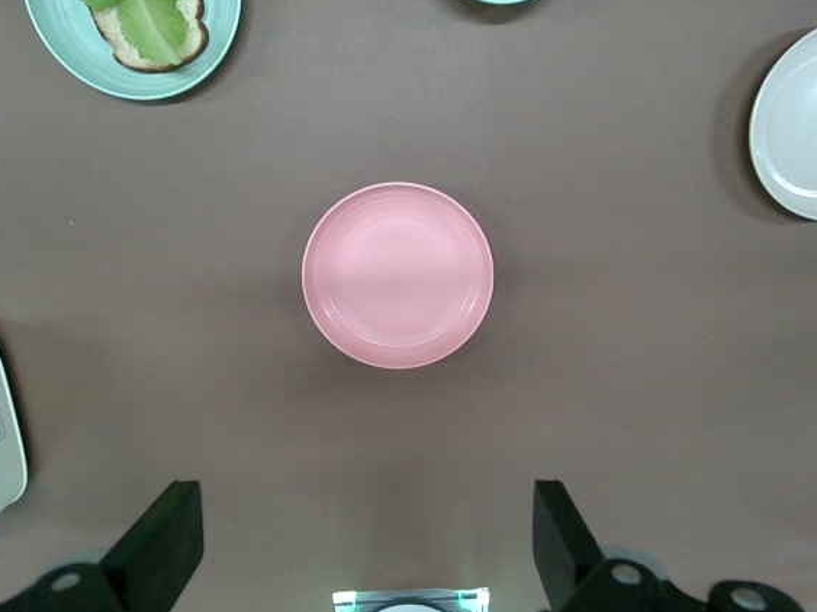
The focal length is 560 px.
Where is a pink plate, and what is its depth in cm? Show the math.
Location: (398, 274)
Edges: (302, 276), (494, 276)
Size in pixels = 494 − 302 = 192 px
Real size ≈ 19.8 cm
Depth = focal length × real size / size in pixels = 560 × 19.8 / 192 = 57.8 cm
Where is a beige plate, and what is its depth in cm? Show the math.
Location: (813, 138)
Edges: (806, 35), (806, 218)
Size in pixels = 218 − 35 = 183 px
Real size ≈ 17.9 cm
Depth = focal length × real size / size in pixels = 560 × 17.9 / 183 = 54.8 cm
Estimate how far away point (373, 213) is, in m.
0.586
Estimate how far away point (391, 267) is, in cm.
60.1
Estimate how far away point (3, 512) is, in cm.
66.3
